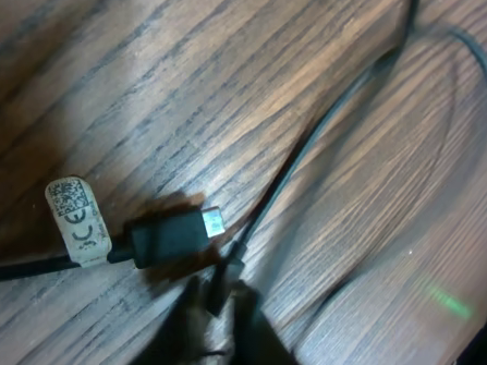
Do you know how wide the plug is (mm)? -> 13 millimeters
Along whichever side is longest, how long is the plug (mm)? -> 35 millimeters
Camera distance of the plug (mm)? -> 99 millimeters
